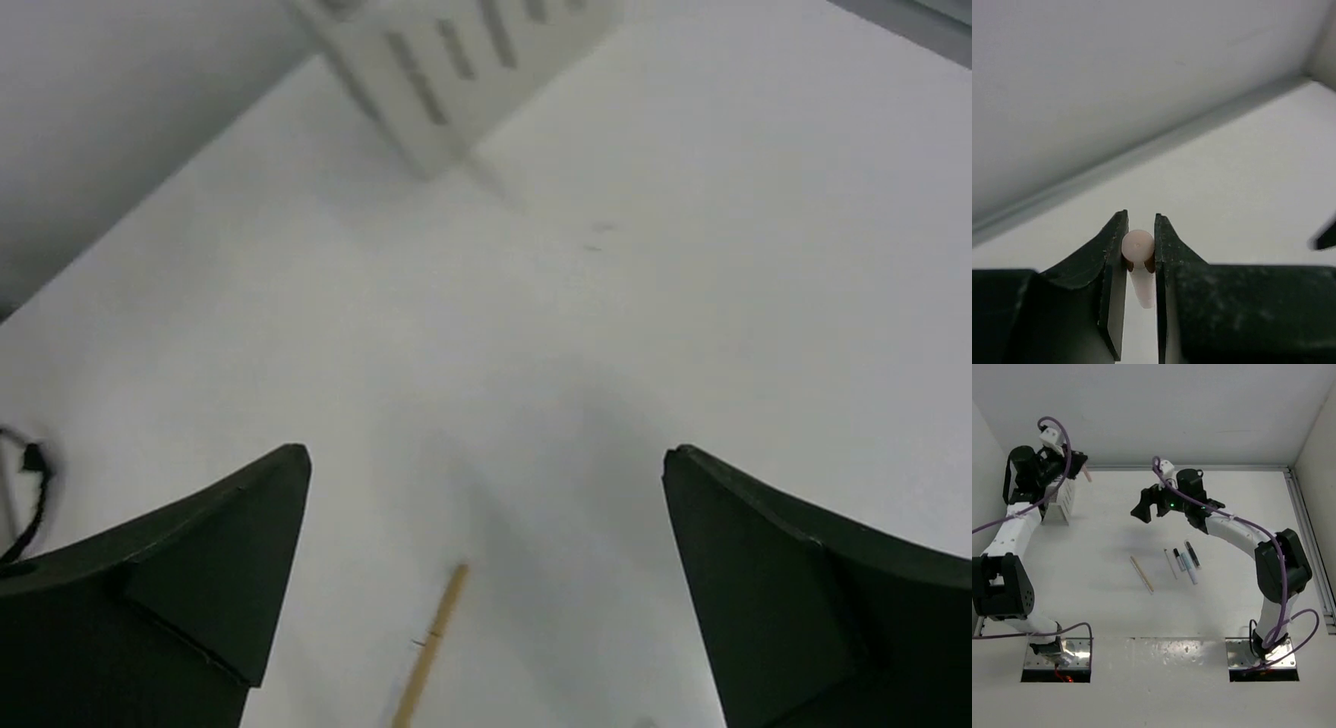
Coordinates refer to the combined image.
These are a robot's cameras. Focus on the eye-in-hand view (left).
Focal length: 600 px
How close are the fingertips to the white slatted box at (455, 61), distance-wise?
327 millimetres

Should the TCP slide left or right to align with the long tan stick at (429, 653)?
left

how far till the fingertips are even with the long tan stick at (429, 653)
16 millimetres

